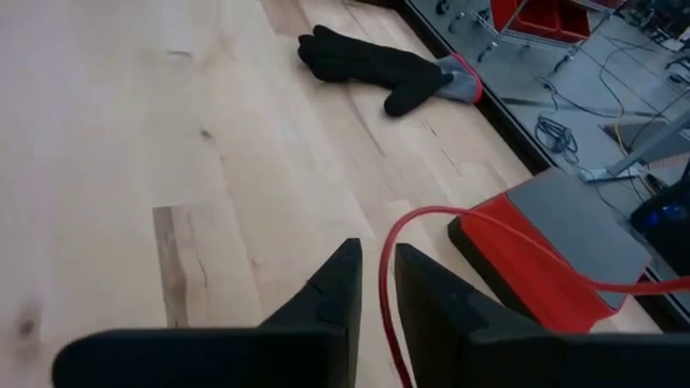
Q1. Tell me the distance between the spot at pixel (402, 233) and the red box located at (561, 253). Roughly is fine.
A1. 10 cm

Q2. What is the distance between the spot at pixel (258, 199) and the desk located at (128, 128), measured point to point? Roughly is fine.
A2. 9 cm

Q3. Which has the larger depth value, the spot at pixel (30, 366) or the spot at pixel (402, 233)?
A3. The spot at pixel (402, 233)

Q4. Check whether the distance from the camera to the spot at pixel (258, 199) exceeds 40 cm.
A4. Nope

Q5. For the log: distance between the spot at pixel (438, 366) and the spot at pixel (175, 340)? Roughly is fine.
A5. 5 cm

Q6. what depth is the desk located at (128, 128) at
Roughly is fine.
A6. 22 cm

